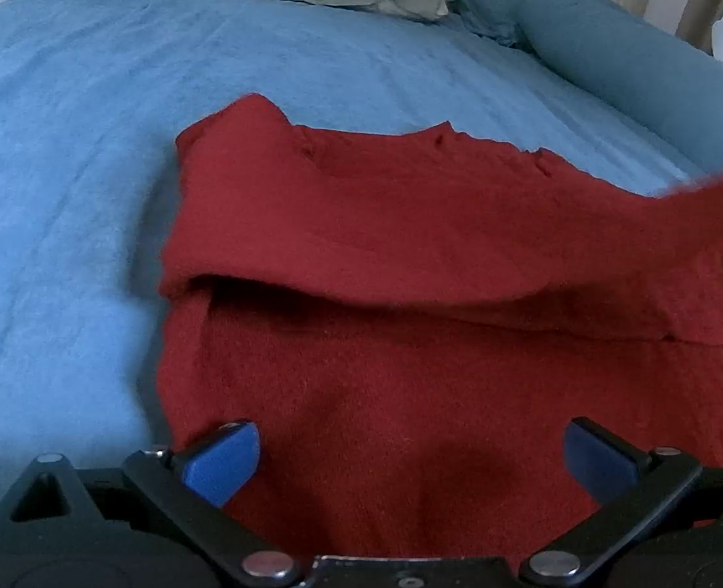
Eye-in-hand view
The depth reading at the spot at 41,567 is 5.1 cm.
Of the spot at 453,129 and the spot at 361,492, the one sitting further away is the spot at 453,129.
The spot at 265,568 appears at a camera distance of 5.9 cm.
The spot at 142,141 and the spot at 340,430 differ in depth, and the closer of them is the spot at 340,430.
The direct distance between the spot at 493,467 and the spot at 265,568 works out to 10.3 cm.
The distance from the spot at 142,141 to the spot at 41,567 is 26.7 cm.
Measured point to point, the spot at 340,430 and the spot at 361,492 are 2.2 cm apart.
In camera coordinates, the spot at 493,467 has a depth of 14.3 cm.
